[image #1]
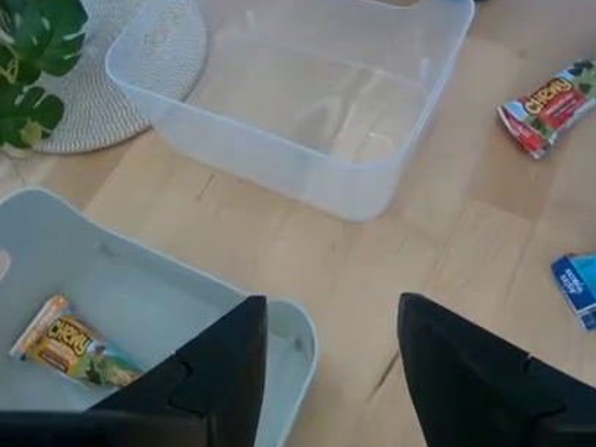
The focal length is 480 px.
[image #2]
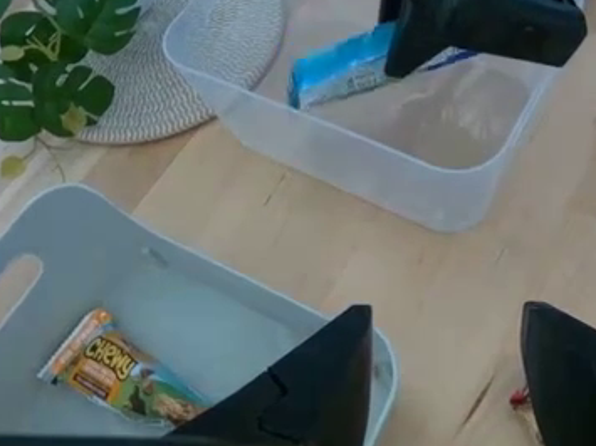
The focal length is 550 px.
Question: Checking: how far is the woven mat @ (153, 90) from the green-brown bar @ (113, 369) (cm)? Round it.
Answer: 20

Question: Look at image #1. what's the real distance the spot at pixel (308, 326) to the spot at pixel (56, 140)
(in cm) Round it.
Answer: 25

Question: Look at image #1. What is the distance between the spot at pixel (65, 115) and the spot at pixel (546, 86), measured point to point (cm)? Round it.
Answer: 36

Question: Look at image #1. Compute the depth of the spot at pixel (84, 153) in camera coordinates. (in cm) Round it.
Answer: 37

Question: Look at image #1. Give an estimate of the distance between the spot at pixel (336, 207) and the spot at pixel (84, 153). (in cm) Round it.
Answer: 21

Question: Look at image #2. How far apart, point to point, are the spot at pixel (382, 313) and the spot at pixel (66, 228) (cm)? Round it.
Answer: 17

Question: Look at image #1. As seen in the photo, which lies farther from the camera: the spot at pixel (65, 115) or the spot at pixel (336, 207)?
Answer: spot at pixel (65, 115)

